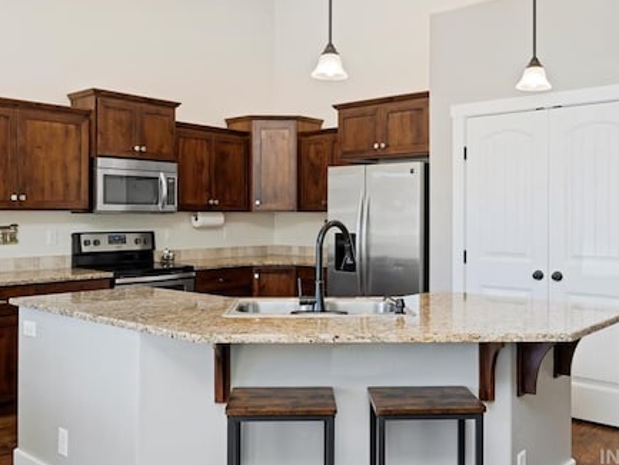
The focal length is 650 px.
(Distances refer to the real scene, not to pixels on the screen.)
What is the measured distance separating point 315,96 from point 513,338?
15.4 ft

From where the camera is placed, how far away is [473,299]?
310 cm

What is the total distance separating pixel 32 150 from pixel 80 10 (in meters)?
1.41

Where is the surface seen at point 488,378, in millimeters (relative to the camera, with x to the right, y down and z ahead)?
(694, 566, 2511)

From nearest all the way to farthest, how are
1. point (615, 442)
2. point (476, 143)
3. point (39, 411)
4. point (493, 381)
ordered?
point (493, 381) → point (39, 411) → point (615, 442) → point (476, 143)

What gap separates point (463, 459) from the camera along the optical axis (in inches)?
98.1

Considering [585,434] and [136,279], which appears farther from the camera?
[136,279]

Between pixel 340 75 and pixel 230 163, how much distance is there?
3.30 metres

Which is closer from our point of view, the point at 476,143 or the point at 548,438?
the point at 548,438

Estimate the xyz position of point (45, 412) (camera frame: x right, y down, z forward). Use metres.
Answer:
(-1.25, 0.85, 3.09)

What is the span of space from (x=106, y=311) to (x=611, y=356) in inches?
119

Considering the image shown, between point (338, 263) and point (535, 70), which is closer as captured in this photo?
point (535, 70)

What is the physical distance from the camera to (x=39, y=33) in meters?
5.15

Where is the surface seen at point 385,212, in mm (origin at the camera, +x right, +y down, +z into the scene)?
(583, -154, 4980)

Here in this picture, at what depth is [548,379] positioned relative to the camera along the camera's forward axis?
2.85m

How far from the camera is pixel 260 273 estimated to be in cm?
605

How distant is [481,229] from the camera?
4495mm

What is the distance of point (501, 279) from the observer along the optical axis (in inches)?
174

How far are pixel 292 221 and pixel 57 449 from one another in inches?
159

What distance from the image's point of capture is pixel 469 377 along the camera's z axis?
256 centimetres

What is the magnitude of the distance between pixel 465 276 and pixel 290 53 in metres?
3.30

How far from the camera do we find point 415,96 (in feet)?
16.5

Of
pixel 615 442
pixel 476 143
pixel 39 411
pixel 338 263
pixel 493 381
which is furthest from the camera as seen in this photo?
pixel 338 263
